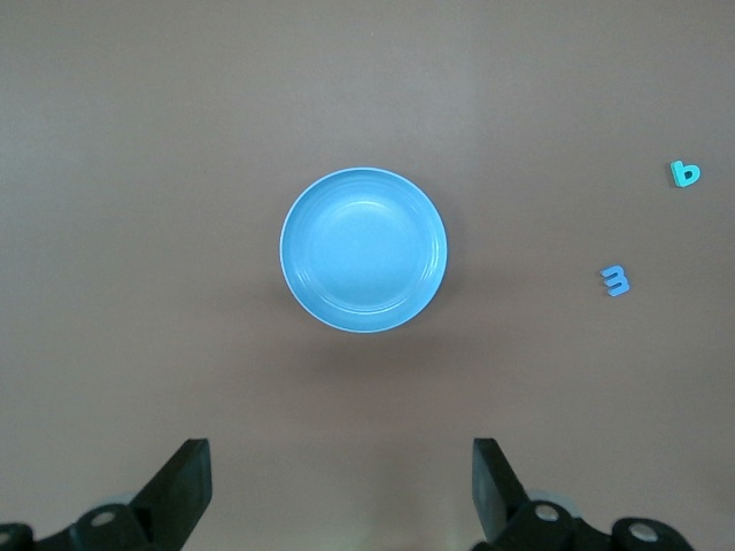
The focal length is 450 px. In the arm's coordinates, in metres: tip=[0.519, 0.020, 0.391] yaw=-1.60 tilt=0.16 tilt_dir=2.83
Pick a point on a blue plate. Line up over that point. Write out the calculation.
Blue plate: pixel (363, 238)
Where the gripper would land: (376, 253)
Gap right in the image ≈ -0.016 m
Gap up in the image ≈ 0.019 m
Image right, in the arm's axes = (cos(yaw), sin(yaw)) = (cos(-1.60), sin(-1.60)) = (-0.029, -1.000)
Image up, in the arm's axes = (-sin(yaw), cos(yaw)) = (1.000, -0.029)
Move = gap right · image right + gap up · image up = -0.016 · (-0.029, -1.000) + 0.019 · (1.000, -0.029) = (0.019, 0.015) m
New position = tip + move = (0.519, 0.020) + (0.019, 0.015) = (0.538, 0.035) m
Distance to move = √(0.019² + 0.015²) = 0.024 m
Lined up before the move (within 0.02 m)? 0.024 ≥ 0.02, so no
